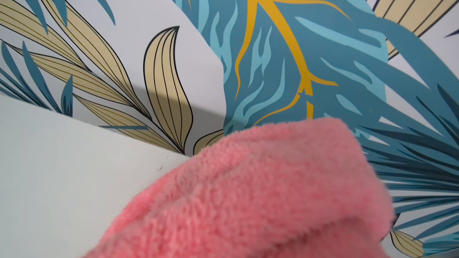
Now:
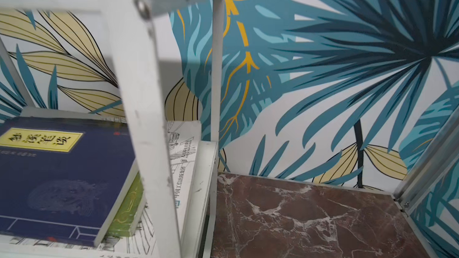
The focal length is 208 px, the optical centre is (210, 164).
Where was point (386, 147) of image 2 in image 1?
[413, 236]
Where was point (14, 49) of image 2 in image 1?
[19, 45]
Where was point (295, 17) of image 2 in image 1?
[381, 119]
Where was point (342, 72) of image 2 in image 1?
[405, 178]
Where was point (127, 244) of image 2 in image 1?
out of view
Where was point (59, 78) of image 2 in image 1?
[75, 87]
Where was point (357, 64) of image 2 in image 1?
[427, 176]
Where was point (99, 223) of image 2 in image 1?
out of view
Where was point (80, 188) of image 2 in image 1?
out of view
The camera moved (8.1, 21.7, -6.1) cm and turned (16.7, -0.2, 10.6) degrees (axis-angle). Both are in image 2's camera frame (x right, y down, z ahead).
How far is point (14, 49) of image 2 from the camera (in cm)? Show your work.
Same point in image 1: (19, 45)
Lens distortion: small, but non-square pixels can throw off triangulation
Estimated depth ≈ 45.5 cm
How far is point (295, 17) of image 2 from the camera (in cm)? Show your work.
Same point in image 1: (381, 119)
Lens distortion: small, but non-square pixels can throw off triangulation
Estimated depth ≈ 35.1 cm
